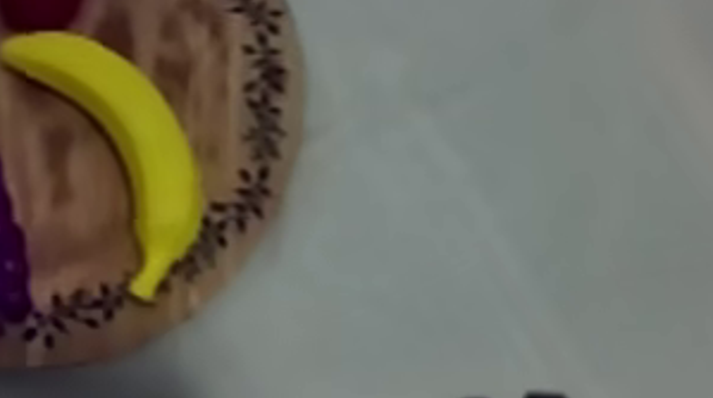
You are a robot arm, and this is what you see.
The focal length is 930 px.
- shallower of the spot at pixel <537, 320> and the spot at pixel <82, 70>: spot at pixel <82, 70>
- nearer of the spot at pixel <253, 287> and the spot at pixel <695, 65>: spot at pixel <253, 287>
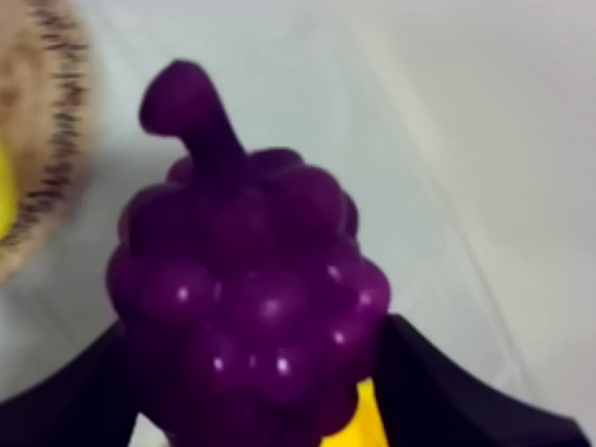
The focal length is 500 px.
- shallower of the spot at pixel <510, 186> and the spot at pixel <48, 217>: spot at pixel <48, 217>
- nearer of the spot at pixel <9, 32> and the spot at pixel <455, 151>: spot at pixel <9, 32>
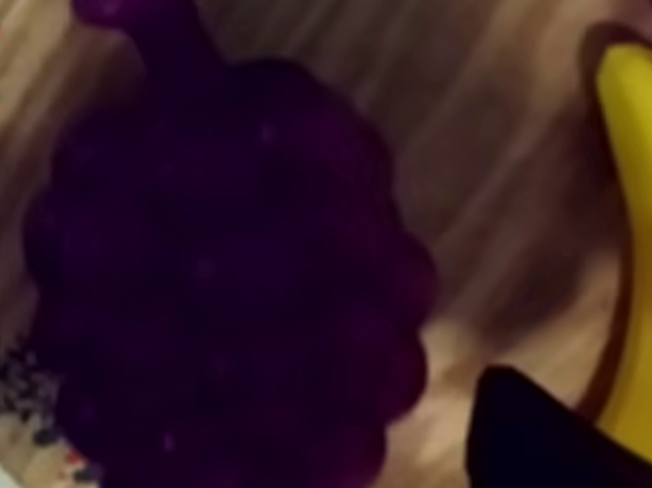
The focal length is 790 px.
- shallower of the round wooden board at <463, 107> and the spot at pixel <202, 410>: spot at pixel <202, 410>
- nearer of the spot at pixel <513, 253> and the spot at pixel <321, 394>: spot at pixel <321, 394>
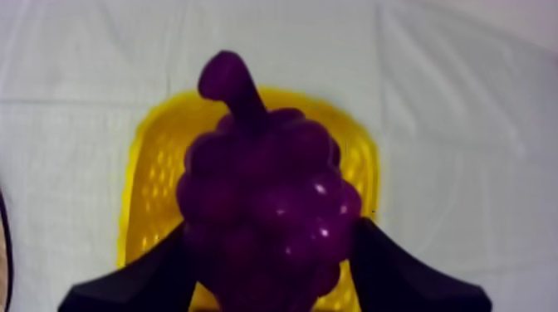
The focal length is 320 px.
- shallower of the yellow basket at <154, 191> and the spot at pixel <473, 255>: yellow basket at <154, 191>
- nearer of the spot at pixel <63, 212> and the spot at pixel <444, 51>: spot at pixel <63, 212>
